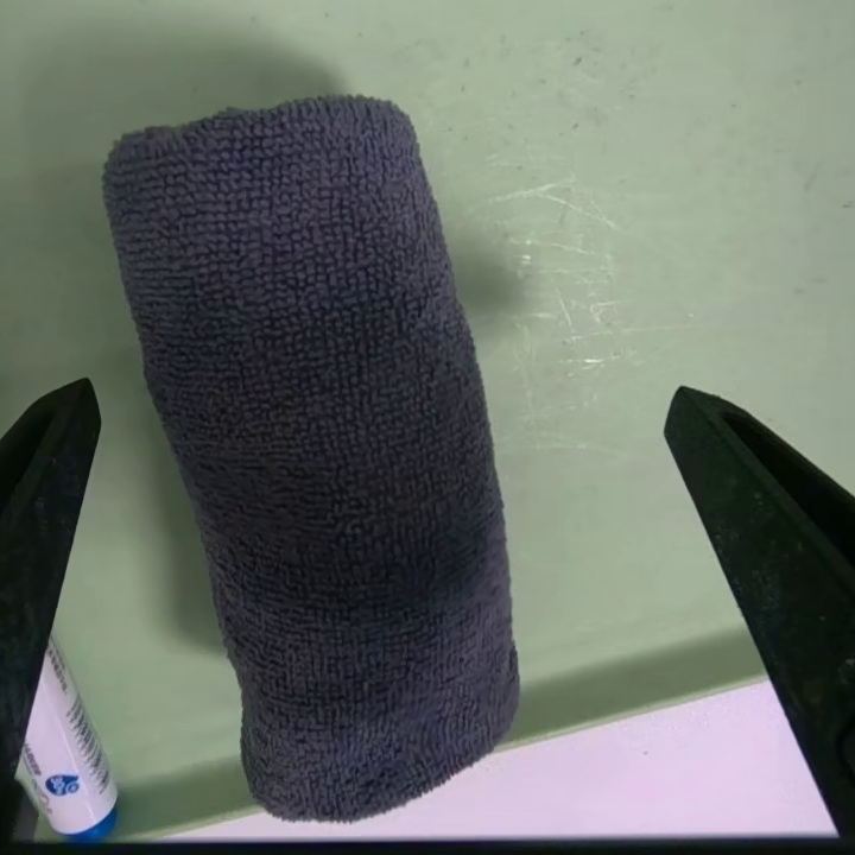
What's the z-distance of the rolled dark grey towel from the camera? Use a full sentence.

The z-distance from the camera to the rolled dark grey towel is 11.2 centimetres.

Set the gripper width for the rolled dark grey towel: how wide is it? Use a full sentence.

The true width of the rolled dark grey towel is 5.1 centimetres.

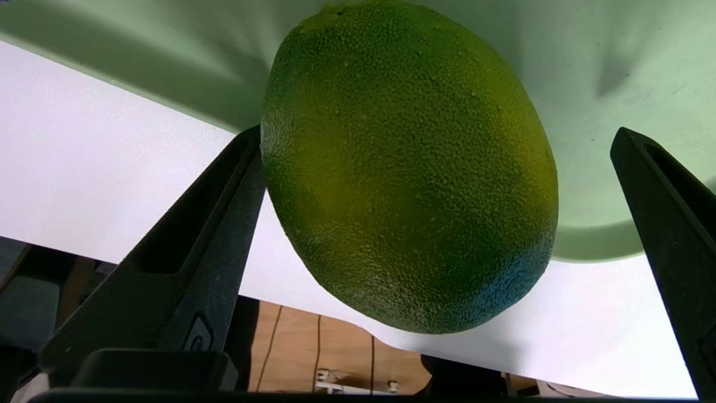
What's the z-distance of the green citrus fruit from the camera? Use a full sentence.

The z-distance from the camera to the green citrus fruit is 7.6 centimetres.

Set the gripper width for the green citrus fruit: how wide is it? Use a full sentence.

The true width of the green citrus fruit is 5.4 centimetres.

